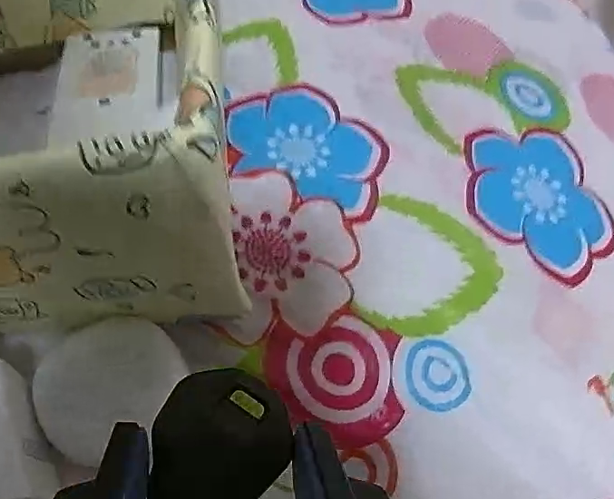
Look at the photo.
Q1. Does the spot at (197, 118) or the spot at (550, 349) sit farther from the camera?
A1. The spot at (550, 349).

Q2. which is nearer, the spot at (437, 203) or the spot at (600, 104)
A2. The spot at (437, 203).

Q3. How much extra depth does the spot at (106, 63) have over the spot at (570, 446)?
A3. 1.3 inches.

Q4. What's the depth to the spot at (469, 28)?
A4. 11.8 inches.

